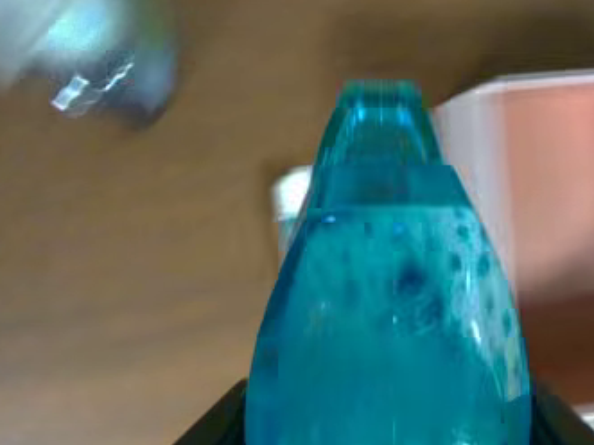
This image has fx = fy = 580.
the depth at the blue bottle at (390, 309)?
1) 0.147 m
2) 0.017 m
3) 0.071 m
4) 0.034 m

3) 0.071 m

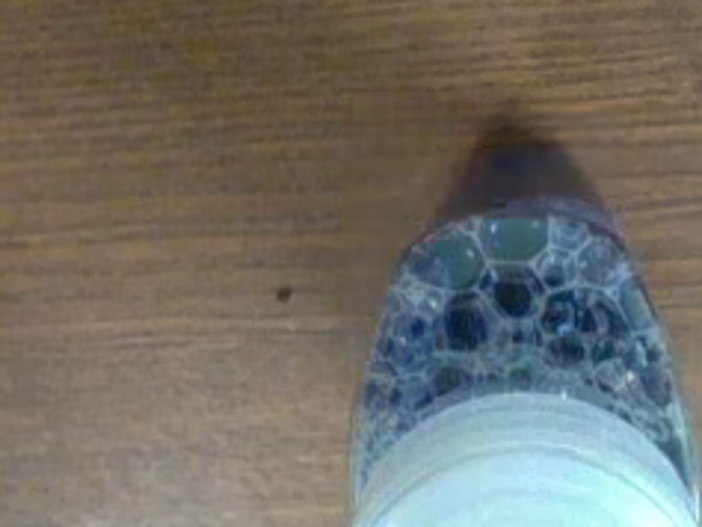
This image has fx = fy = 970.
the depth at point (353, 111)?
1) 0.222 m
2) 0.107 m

1) 0.222 m

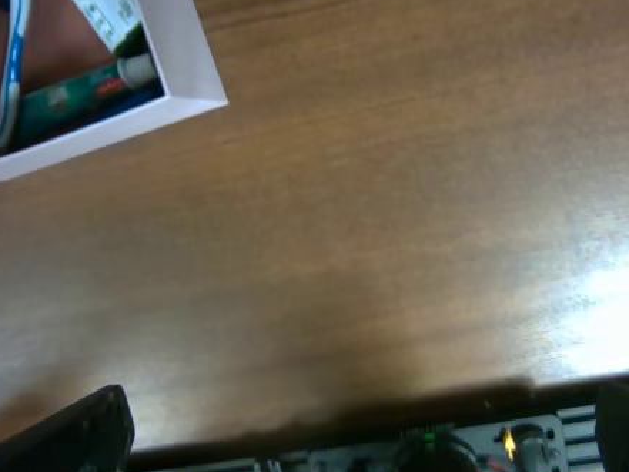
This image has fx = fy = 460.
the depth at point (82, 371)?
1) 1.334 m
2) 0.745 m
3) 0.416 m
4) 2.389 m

3) 0.416 m

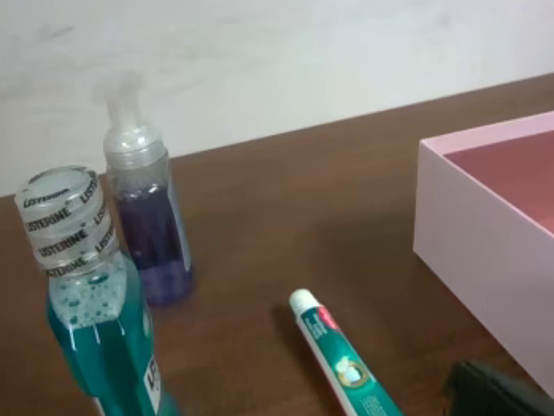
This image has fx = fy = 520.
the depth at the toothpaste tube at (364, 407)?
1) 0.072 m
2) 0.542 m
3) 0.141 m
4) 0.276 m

4) 0.276 m

